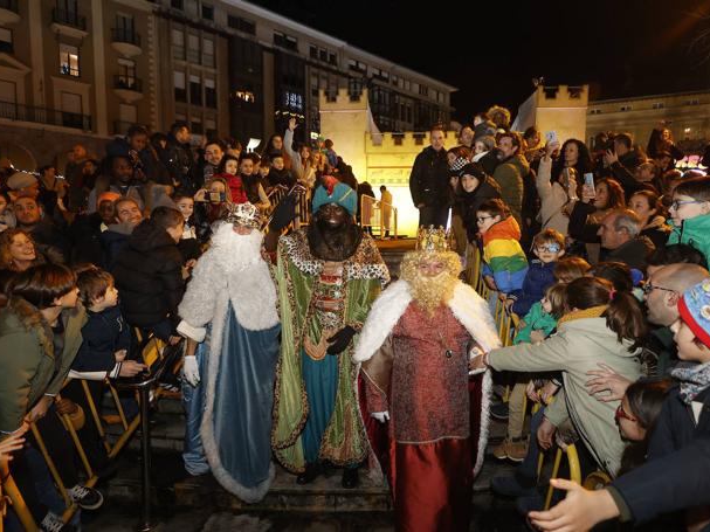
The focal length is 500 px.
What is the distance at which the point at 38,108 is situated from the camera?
26.5 meters

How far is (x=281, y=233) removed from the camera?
8.13 metres

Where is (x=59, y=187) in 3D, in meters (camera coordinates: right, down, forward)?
(-6.17, -1.63, 10.32)

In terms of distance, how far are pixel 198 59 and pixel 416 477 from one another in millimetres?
38329

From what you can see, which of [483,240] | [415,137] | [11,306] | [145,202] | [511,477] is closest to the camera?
[11,306]

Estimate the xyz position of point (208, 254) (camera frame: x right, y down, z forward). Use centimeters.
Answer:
(-120, -10, 409)

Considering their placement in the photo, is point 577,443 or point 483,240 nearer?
point 577,443

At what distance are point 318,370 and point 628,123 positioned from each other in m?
50.3

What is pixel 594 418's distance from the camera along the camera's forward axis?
9.78 feet

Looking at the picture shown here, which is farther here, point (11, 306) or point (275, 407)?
point (275, 407)

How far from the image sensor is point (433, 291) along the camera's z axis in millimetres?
3471

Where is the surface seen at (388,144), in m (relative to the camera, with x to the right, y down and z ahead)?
(1.57, -5.64, 23.11)

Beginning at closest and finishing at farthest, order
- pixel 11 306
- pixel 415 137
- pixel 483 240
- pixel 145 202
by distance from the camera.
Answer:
pixel 11 306, pixel 483 240, pixel 145 202, pixel 415 137

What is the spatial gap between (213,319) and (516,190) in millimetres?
4423

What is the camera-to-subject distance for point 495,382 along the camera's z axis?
528 cm

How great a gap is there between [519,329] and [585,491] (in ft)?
10.1

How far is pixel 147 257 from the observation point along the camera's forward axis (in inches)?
182

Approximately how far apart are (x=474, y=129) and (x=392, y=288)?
22.3ft

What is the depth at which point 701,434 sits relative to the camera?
1.76 metres

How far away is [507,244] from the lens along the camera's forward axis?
16.0 ft

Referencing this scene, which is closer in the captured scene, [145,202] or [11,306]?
[11,306]

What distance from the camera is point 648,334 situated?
2.95 meters

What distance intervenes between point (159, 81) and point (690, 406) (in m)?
36.8
